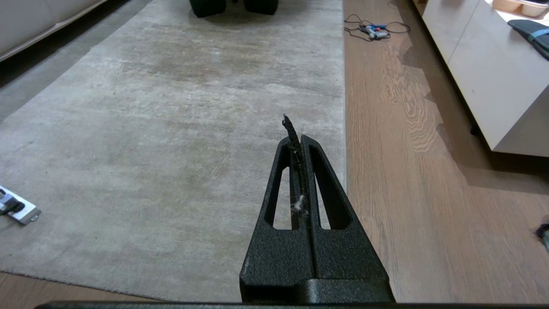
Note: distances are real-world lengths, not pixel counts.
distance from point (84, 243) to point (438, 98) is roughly one hundred fifty-three centimetres
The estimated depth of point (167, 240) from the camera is eighty-three centimetres.
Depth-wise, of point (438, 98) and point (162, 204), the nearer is point (162, 204).
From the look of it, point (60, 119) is one hundred seventeen centimetres from the camera.
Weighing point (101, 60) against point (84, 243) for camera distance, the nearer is point (84, 243).
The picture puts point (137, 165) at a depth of one hundred two centimetres.
